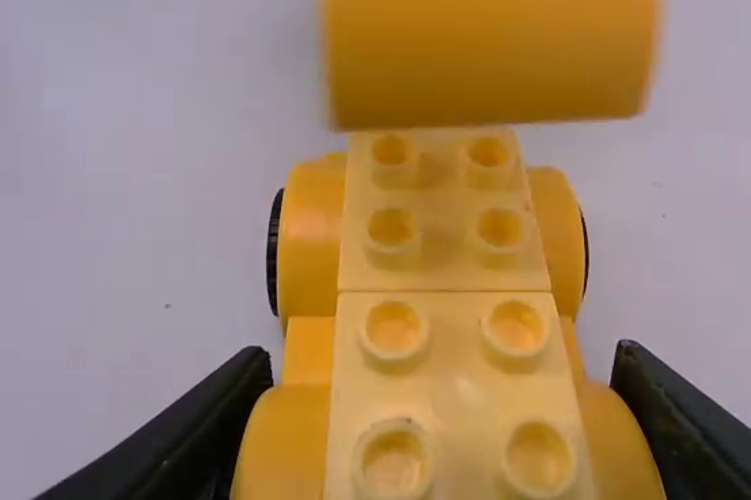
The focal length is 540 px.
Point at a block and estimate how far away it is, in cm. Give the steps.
Pixel: (454, 394)
Opposite edges: (332, 396), (575, 396)
Span in the image = 575 - 332 = 243 px
Physical span ~ 3.1 cm
Depth = focal length * physical span / span in the image = 540 * 3.1 / 243 = 6.9 cm
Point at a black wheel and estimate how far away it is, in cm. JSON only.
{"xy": [269, 268], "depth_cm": 9.8}
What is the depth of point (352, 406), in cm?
6.6
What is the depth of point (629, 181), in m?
0.146
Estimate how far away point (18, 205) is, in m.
0.132
